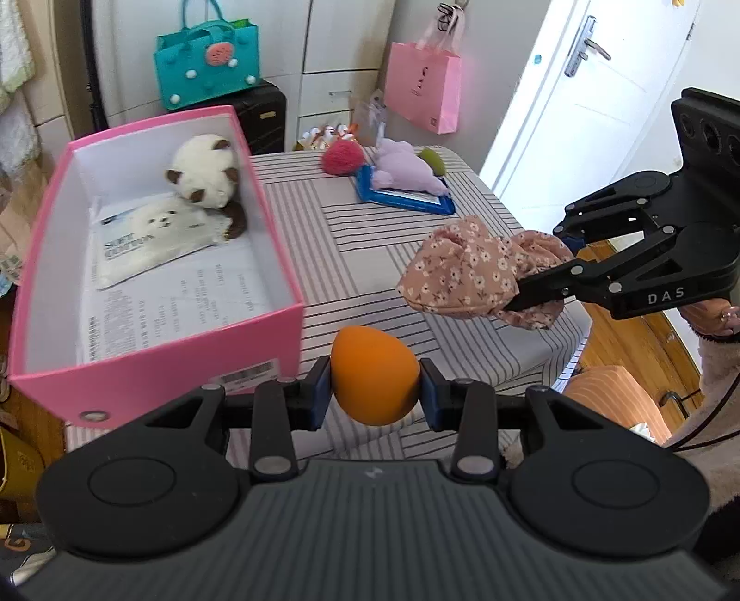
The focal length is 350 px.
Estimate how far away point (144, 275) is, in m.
0.29
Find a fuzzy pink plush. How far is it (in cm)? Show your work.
Position in the image: (342, 157)
Endpoints: (321, 157), (364, 157)
Span in the image = 364 − 321 = 43 px
Real span ≈ 5.7 cm
Distance = focal length × real span / span in the image = 350 × 5.7 / 43 = 46.4 cm
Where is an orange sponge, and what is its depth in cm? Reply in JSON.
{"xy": [373, 368], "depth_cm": 13.6}
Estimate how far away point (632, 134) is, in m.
1.11
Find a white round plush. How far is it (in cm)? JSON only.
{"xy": [201, 165], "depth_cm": 31.0}
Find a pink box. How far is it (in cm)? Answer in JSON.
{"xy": [91, 376], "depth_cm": 14.2}
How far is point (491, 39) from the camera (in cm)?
75.4
